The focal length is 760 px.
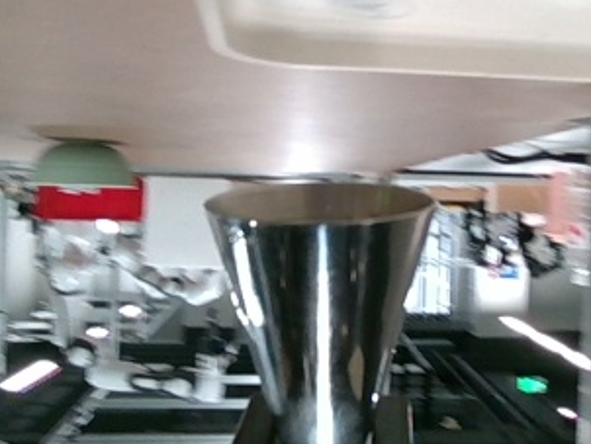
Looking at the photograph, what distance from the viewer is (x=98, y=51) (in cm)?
35.4

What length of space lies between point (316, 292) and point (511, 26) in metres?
0.172

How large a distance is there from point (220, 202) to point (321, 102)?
353 millimetres

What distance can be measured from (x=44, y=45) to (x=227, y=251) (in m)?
0.251

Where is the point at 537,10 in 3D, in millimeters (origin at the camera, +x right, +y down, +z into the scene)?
(77, -67, 231)

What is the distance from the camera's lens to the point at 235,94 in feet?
1.562

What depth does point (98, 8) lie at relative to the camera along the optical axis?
0.886 ft

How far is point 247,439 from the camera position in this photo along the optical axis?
14.4cm

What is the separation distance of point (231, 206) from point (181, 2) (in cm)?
13.5

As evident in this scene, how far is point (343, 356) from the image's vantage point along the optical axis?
0.124m

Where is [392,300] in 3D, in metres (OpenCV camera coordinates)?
(0.016, 0.013, 0.124)

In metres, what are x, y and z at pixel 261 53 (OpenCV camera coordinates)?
(-0.012, -0.060, 0.269)

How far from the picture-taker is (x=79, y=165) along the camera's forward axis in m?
0.980

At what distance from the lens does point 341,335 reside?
4.80 inches

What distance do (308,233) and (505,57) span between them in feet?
0.635

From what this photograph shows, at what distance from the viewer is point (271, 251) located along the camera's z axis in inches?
4.66

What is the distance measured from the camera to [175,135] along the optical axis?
84.1cm
